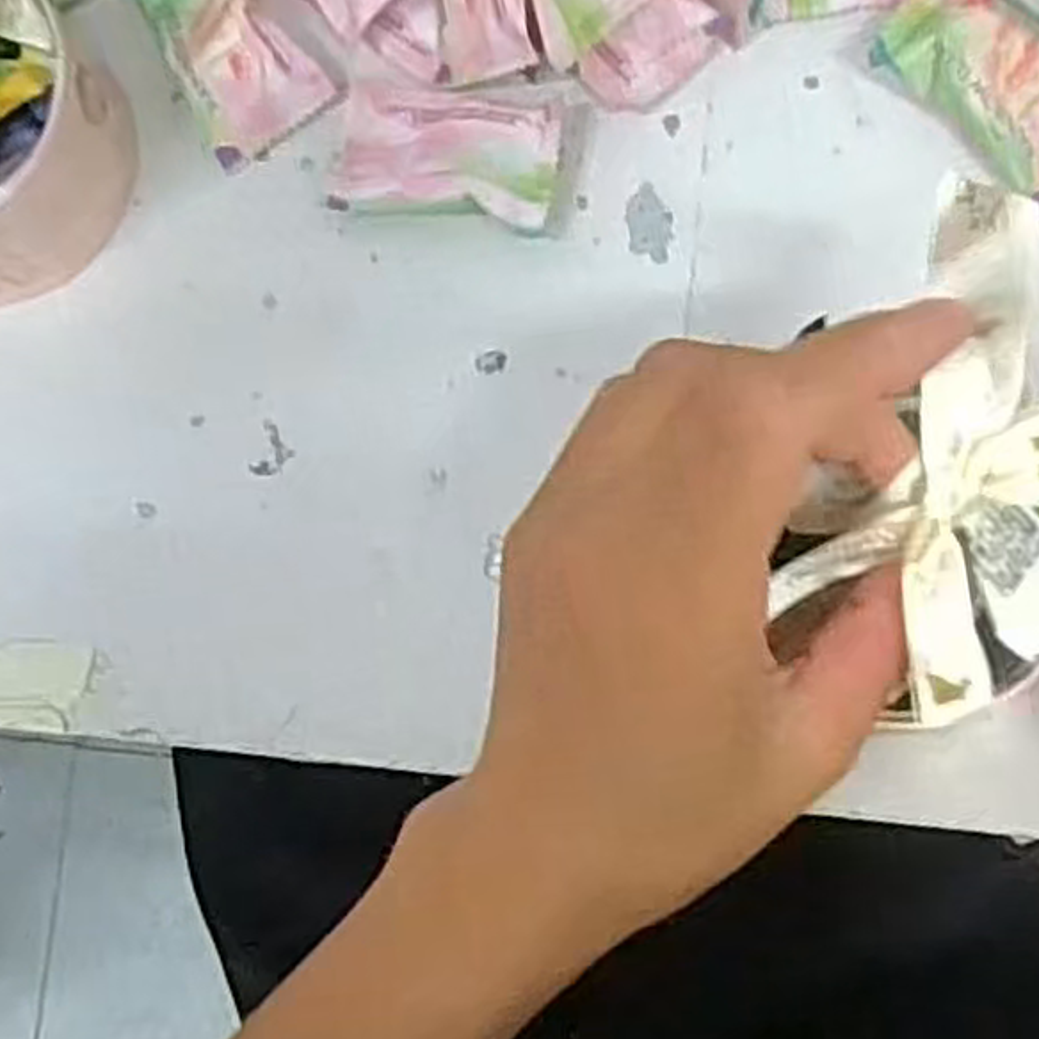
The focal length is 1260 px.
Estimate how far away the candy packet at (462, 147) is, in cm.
33.8
